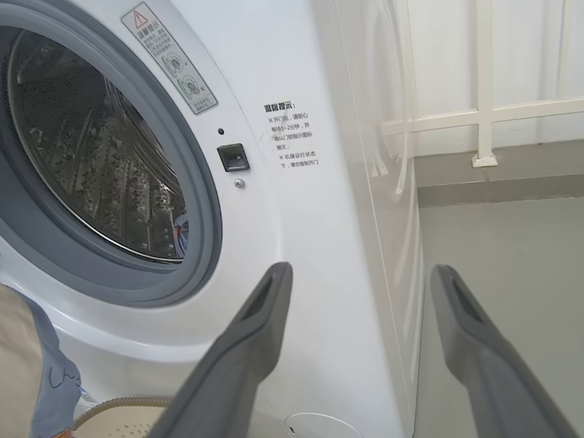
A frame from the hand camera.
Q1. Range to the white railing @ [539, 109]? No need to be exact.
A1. 32 inches

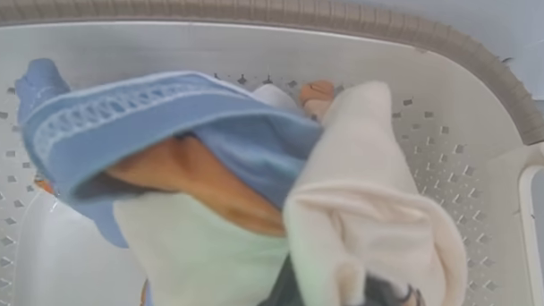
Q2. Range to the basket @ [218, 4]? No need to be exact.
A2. 7 inches

